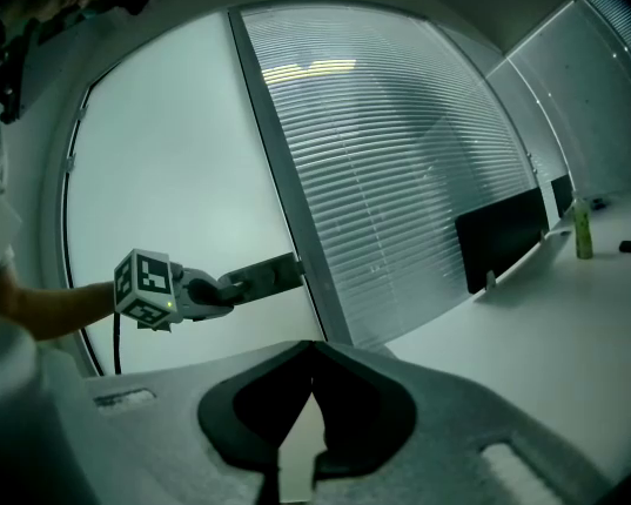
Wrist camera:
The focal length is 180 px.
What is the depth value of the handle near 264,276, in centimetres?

32.7 centimetres

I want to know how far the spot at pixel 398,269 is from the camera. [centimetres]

43.6 centimetres

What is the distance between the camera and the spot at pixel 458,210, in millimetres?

464 millimetres

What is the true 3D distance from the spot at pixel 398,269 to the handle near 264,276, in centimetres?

33.1 centimetres

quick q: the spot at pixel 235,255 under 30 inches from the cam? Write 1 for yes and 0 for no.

1

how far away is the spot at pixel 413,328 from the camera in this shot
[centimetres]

42.8 centimetres

